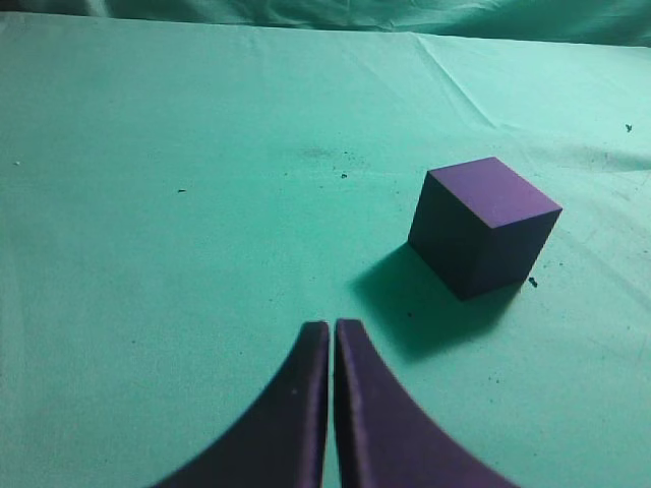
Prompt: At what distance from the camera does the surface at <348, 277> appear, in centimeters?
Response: Maybe 31.9 cm.

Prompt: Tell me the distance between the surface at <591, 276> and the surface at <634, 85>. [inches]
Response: Estimated: 16.4 in.

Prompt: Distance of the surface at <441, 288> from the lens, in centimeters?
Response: It's 32.0 cm away.

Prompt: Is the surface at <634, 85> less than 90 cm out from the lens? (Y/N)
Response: Y

